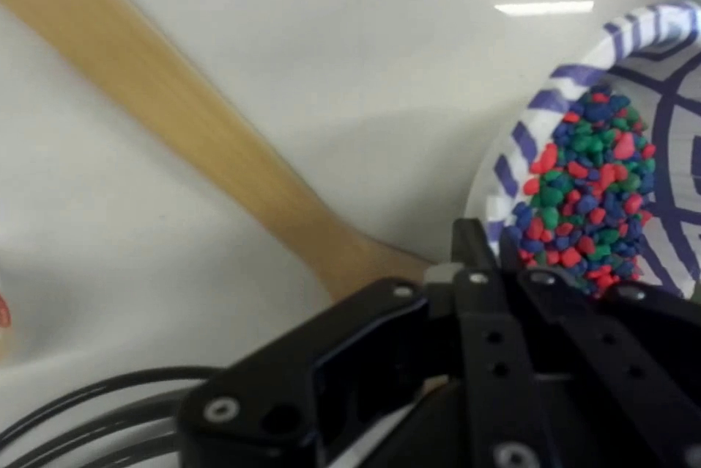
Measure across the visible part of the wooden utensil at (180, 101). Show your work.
Physical size: about 2.4 cm
Endpoints: (152, 134), (204, 75)
Apparent size = sqrt((204 - 152)^2 + (134 - 75)^2) = 79 px
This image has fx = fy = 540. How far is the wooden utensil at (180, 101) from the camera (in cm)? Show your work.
Depth = focal length * physical size / apparent size = 540 * 2.4 / 79 = 16.4 cm
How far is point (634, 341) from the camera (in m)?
0.097
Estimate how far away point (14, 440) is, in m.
0.187
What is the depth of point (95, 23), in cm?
14.9
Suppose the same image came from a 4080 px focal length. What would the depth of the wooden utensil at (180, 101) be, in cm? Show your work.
Depth = focal length * physical size / apparent size = 4080 * 2.4 / 79 = 123.9 cm
